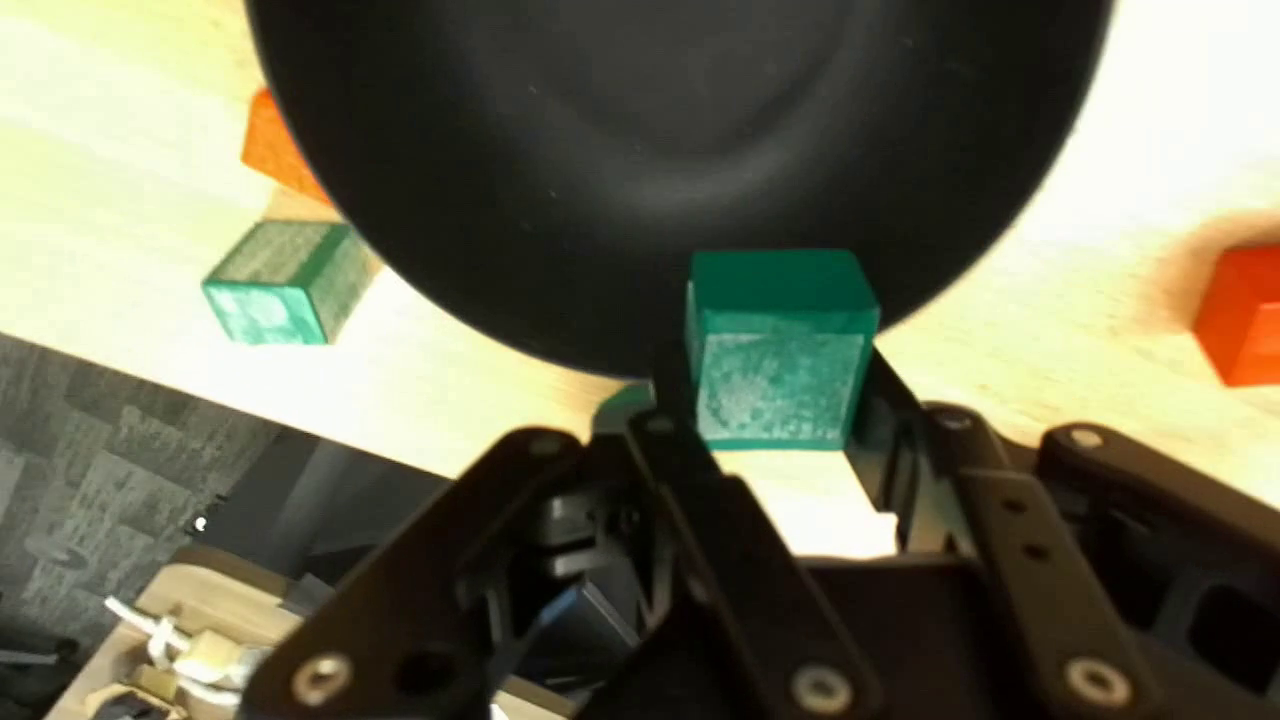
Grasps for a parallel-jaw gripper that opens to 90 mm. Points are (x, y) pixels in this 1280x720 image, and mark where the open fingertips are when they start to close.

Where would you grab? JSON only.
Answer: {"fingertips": [[203, 234], [403, 299]]}

